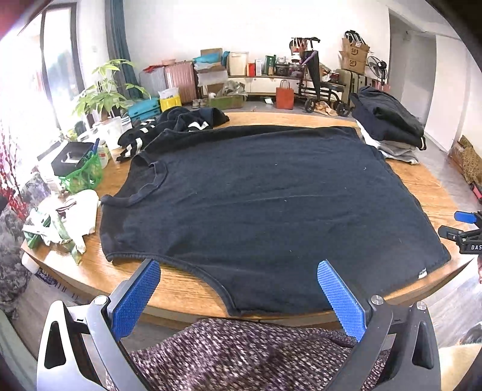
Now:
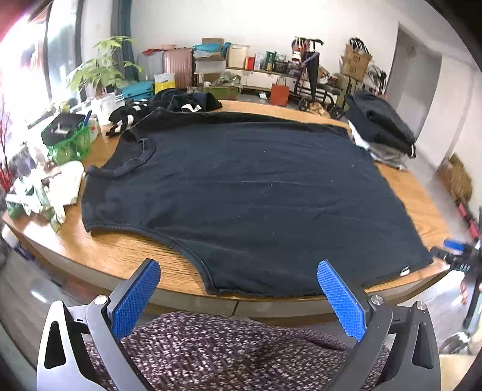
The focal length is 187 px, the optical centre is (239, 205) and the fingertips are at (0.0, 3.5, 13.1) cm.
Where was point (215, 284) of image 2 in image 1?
[236, 306]
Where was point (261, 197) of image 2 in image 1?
[275, 214]
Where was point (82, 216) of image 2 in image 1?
[102, 247]
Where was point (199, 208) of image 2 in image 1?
[216, 232]
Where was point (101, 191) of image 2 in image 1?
[118, 220]
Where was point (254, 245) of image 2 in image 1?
[272, 265]
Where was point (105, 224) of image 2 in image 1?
[125, 254]
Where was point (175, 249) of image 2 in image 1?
[195, 274]
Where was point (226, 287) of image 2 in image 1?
[248, 308]
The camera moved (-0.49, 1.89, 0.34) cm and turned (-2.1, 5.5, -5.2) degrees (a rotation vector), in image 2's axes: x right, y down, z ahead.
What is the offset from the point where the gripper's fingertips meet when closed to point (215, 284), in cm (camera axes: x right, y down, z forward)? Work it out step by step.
In image 1: (236, 306)
Lens distortion: too large to triangulate
Depth by eye ≈ 17.4 cm
Right of the camera ≈ -2.4 cm
Down from the camera ≈ 8.0 cm
From the fingertips = (right, down, depth) - fingertips = (-2.4, 8.0, 17.4) - (0.0, 3.5, 13.1) = (-2.4, 4.5, 4.3) cm
If I closed now, would that point be between the fingertips? no
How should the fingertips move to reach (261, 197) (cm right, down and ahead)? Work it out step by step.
In image 1: (275, 214)
Lens distortion: too large to triangulate
Depth by eye ≈ 27.1 cm
Right of the camera = (x - centre x) × depth / focal length = (261 - 239) × 27.1 / 187 = 3.2 cm
Down from the camera = (y - centre y) × depth / focal length = (197 - 205) × 27.1 / 187 = -1.2 cm
From the fingertips = (right, down, depth) - fingertips = (3.2, -1.2, 27.1) - (0.0, 3.5, 13.1) = (3.2, -4.7, 14.0) cm
If I closed now, would that point be between the fingertips? no
